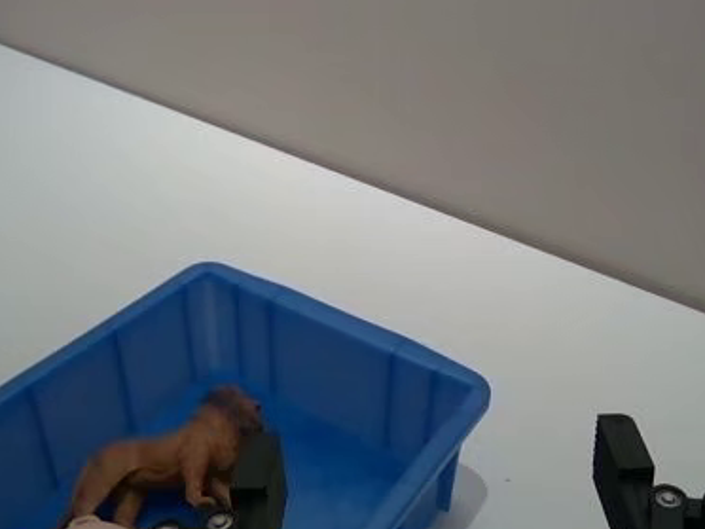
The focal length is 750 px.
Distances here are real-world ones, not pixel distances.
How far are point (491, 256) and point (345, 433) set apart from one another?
215 millimetres

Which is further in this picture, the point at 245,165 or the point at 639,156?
the point at 245,165

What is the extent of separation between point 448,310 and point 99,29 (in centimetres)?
50.6

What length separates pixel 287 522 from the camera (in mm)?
360

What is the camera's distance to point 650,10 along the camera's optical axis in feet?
1.491

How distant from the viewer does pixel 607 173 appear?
521 mm

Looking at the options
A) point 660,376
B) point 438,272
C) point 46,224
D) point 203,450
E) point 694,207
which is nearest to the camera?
point 203,450

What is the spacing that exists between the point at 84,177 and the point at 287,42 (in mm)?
204

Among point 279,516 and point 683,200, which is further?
point 683,200

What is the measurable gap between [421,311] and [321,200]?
0.525ft

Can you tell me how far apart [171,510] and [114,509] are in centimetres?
2.5

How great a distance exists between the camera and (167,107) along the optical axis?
2.509 feet

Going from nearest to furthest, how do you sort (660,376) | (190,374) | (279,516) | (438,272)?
1. (279,516)
2. (190,374)
3. (660,376)
4. (438,272)

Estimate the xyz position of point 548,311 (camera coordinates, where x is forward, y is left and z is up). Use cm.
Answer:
(50.9, -13.7, -3.3)

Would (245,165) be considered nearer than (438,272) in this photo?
No

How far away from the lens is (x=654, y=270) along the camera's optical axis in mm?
531

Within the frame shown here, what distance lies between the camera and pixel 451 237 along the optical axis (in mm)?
580

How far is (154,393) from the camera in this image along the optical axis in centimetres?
40.4

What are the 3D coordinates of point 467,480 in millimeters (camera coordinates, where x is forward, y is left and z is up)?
(387, -60, -113)

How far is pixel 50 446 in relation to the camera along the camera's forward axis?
35.2 cm

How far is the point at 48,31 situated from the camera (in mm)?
841

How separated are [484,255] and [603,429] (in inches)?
15.94

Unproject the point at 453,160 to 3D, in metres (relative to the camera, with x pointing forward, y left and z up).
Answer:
(0.595, -0.082, 0.084)
